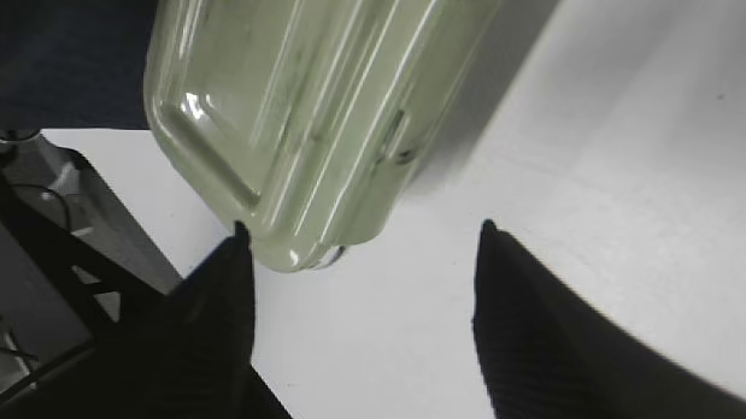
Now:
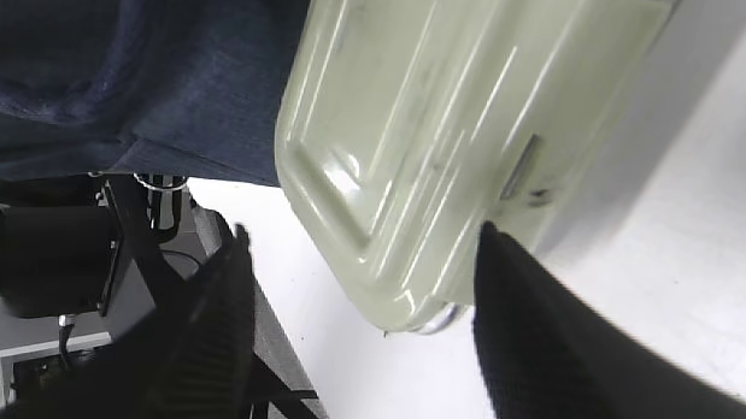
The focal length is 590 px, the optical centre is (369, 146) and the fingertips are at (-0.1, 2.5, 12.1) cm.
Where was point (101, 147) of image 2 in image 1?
out of view
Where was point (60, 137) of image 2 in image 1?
out of view
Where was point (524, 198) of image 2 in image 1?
[393, 159]
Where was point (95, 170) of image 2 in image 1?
out of view
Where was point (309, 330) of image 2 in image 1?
[190, 255]
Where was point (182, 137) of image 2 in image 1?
[33, 93]
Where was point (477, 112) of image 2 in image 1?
[349, 93]
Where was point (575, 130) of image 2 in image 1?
[431, 101]
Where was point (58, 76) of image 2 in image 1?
out of view
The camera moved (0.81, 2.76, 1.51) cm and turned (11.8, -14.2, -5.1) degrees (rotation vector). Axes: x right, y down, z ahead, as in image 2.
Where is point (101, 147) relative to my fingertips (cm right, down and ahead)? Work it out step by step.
Same point in image 1: out of view, so can't triangulate
Estimated depth ≈ 27.6 cm
Right of the camera = (x − centre x) × depth / focal length = (101 − 369) × 27.6 / 590 = -12.5 cm
Down from the camera = (y − centre y) × depth / focal length = (147 − 146) × 27.6 / 590 = 0.0 cm
Offset = (right, down, depth) − fingertips = (-12.5, 0.0, 27.6) − (-0.1, 2.5, 12.1) = (-12.4, -2.5, 15.5) cm
Is that point where the fingertips would close? no
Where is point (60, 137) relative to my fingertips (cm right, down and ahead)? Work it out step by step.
Same point in image 1: out of view, so can't triangulate
Estimated depth ≈ 26.3 cm
Right of the camera ≈ -13.6 cm
Down from the camera ≈ -0.4 cm
Offset = (right, down, depth) − fingertips = (-13.6, -0.4, 26.3) − (-0.1, 2.5, 12.1) = (-13.5, -2.9, 14.2) cm
Is that point where the fingertips would close? no
